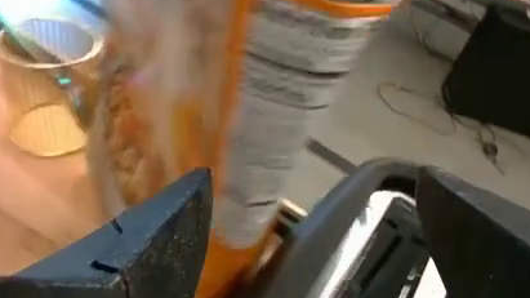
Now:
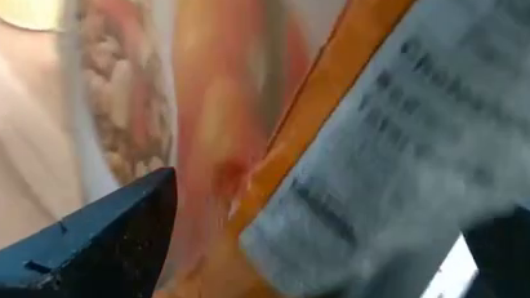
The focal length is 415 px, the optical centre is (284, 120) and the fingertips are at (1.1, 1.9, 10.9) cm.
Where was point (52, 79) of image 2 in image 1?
[85, 188]
